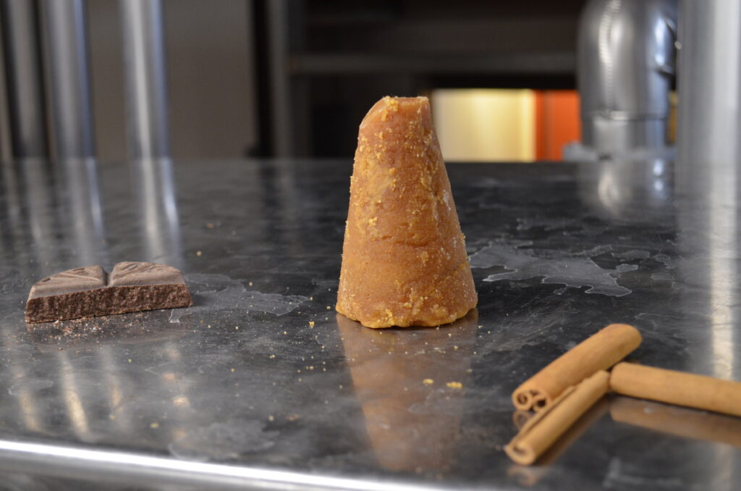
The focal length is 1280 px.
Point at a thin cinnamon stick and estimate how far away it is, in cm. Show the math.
Location: (577, 366)
Opposite edges: (515, 404), (635, 329)
Apparent size = √((635 - 515)² + (404 - 329)²) = 142 px
Physical size ≈ 5.2 cm
Depth = focal length · physical size / apparent size = 1280 · 5.2 / 142 = 46.9 cm
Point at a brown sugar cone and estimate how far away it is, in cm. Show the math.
Location: (403, 226)
Opposite edges: (394, 97), (407, 324)
Apparent size = √((407 - 394)² + (324 - 97)²) = 227 px
Physical size ≈ 9.4 cm
Depth = focal length · physical size / apparent size = 1280 · 9.4 / 227 = 53.0 cm
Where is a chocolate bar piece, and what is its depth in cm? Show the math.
Location: (106, 292)
Opposite edges: (26, 304), (184, 283)
Apparent size = √((184 - 26)² + (304 - 283)²) = 159 px
Physical size ≈ 7.0 cm
Depth = focal length · physical size / apparent size = 1280 · 7.0 / 159 = 56.4 cm
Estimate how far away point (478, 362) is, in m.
0.493
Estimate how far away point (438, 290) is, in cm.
53.1
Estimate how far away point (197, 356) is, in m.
0.509
